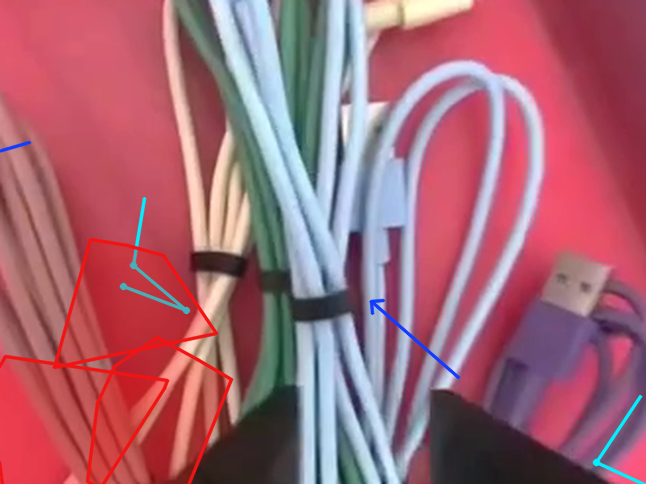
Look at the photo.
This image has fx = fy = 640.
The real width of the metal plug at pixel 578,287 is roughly 1.2 cm.
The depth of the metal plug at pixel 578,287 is 14.5 cm.
